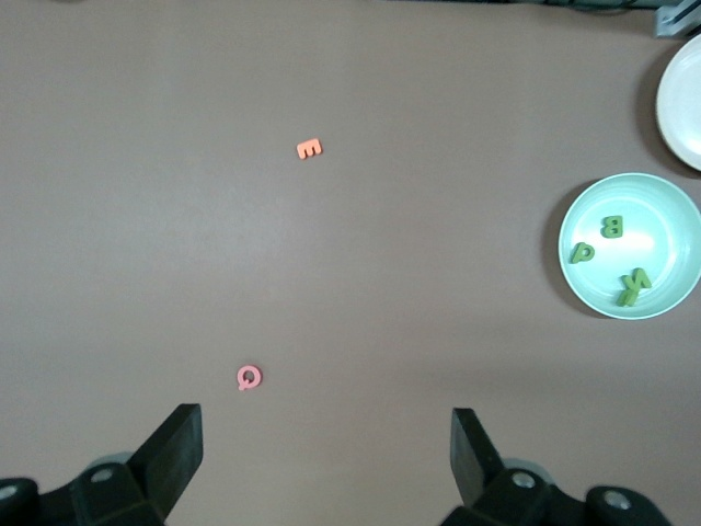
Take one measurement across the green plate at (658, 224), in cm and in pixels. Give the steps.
Real span ≈ 19.6 cm
Edges: (629, 173), (629, 319)
Apparent span = 319 − 173 = 146 px
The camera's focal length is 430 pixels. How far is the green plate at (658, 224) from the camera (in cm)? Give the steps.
Depth = focal length × real span ÷ apparent span = 430 × 19.6 ÷ 146 = 57.7 cm
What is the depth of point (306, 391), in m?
0.605
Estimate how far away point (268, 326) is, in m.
0.607
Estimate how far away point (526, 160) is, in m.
0.595
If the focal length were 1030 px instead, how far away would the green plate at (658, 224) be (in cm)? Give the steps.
Depth = focal length × real span ÷ apparent span = 1030 × 19.6 ÷ 146 = 138.3 cm
